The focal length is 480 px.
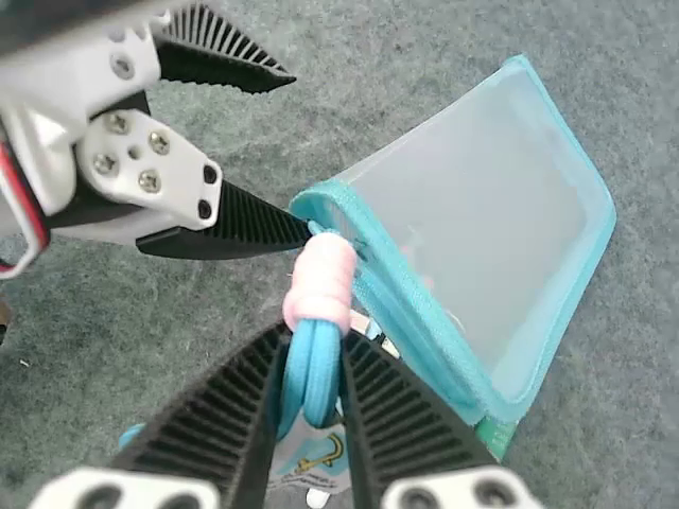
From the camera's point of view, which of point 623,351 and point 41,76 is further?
point 623,351

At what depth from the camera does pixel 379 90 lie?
1.066 ft

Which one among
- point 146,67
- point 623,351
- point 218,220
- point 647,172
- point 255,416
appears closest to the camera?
point 255,416

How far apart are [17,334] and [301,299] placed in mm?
215

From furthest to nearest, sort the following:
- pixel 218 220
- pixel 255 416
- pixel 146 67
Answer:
pixel 218 220 → pixel 146 67 → pixel 255 416

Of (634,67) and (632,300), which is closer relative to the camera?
(632,300)

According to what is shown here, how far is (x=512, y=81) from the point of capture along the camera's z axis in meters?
0.328

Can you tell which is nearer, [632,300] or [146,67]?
[146,67]

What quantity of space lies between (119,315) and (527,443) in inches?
9.76

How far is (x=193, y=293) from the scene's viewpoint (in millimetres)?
272

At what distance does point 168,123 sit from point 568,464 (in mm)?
318

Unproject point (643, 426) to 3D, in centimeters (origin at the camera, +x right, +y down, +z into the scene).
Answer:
(18.5, 10.8, 30.2)

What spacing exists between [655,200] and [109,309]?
14.60 inches

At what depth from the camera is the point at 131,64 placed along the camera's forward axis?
116 mm

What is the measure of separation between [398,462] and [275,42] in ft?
0.981

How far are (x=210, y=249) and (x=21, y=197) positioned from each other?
0.058m

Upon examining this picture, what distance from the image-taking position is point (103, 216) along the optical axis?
0.393 ft

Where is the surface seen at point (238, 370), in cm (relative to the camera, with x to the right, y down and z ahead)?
(-2.5, 2.6, 10.8)

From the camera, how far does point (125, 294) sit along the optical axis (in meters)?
0.267

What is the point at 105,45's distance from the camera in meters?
0.109

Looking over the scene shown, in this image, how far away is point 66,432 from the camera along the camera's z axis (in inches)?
9.88

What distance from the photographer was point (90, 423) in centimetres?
25.4

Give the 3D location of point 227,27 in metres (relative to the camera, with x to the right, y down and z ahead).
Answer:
(-0.044, -0.082, 0.173)
